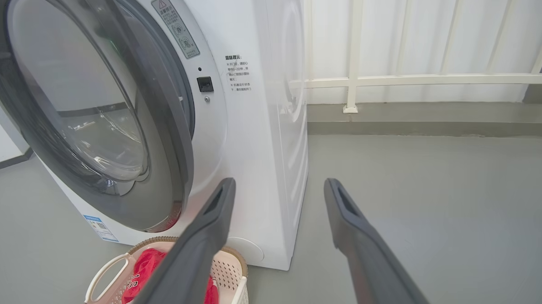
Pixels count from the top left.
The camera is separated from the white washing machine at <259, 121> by 313 mm.
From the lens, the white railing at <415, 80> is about 935 mm away.
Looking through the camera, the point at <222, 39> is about 265 mm away.
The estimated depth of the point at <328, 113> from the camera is 1066 mm.
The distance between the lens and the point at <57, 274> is 591 mm.
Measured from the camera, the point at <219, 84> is 315 mm away.
